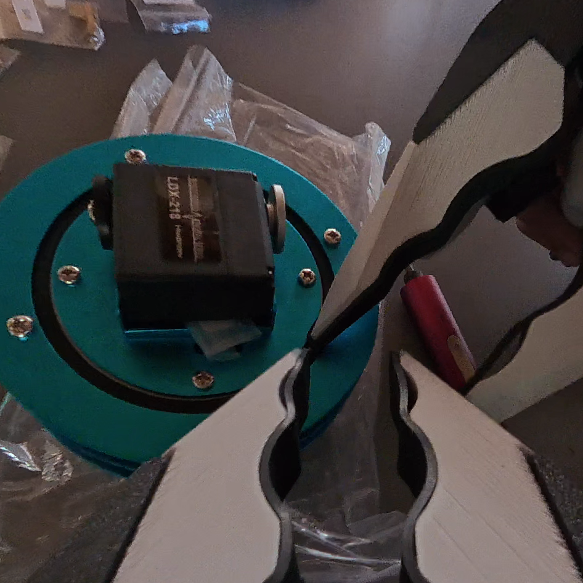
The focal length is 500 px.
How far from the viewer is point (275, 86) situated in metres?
0.345

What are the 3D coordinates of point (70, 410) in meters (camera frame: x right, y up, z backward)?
(-0.058, -0.034, -0.137)

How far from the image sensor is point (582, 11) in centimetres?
14.2

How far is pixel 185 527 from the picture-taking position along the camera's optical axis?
0.075 metres

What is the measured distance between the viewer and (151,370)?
0.146m

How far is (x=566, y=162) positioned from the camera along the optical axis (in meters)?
0.166

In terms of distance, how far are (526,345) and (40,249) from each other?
5.66 inches

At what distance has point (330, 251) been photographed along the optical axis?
182mm

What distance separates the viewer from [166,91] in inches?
12.62

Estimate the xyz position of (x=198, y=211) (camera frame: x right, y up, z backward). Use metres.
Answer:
(-0.024, 0.019, -0.149)

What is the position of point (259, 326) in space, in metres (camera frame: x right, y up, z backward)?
(-0.009, -0.013, -0.154)

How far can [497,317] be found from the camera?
272 millimetres

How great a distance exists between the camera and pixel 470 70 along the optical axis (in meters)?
0.148
